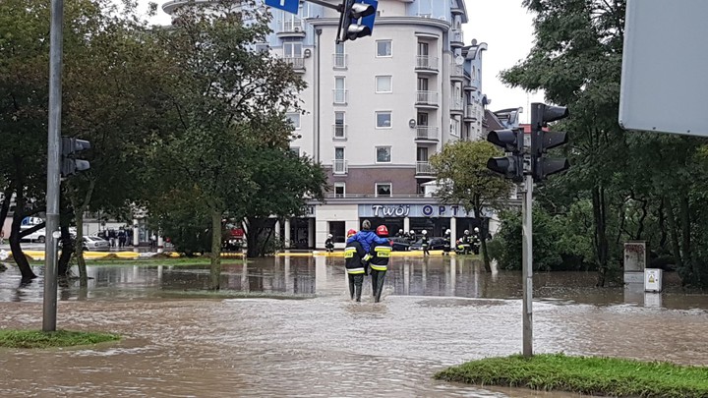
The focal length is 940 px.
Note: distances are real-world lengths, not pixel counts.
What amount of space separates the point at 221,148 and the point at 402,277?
1296 centimetres

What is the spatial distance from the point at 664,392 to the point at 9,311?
48.2 ft

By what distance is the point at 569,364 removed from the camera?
35.4 feet

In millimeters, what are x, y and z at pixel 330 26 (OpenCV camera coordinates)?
(-1861, -13934, 75500)

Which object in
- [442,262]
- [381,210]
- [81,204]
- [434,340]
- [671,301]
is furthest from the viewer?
[381,210]

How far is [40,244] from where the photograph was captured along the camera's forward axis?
7644cm

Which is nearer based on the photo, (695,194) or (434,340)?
(434,340)

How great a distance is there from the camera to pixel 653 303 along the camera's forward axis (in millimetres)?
23656

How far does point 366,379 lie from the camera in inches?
424

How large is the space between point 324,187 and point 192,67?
36937mm

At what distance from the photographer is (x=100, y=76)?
2567 cm

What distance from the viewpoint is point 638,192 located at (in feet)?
99.5

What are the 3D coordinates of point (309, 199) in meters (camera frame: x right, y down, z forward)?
(-3.41, 0.08, 71.56)

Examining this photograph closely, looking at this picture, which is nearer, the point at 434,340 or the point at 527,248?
the point at 527,248

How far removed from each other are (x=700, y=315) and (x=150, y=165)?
1428cm

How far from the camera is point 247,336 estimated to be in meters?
15.1

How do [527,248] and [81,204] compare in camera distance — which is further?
[81,204]

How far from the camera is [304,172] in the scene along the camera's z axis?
56.3m

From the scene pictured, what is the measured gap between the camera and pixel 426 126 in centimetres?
7588

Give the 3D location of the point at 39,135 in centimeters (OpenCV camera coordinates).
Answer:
(-960, -195, 2866)

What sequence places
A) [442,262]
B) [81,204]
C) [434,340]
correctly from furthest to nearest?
1. [442,262]
2. [81,204]
3. [434,340]

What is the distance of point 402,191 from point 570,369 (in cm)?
6475

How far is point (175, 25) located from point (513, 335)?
13.9 m
